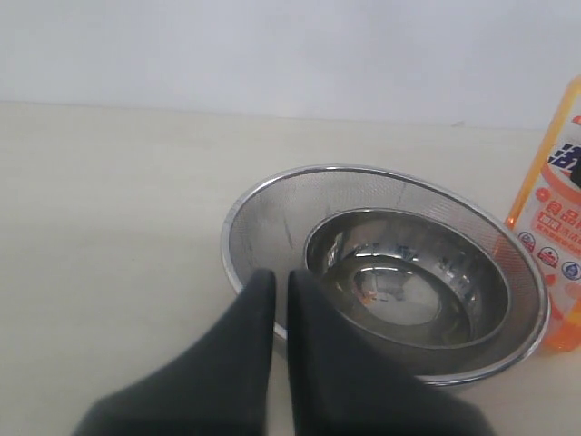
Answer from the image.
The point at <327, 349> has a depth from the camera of 7.7 centimeters.
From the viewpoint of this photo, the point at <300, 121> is 68.8 centimeters away.
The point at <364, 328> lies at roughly 26.3 centimeters from the camera.
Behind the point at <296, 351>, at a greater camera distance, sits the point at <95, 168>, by 42.4 centimeters.
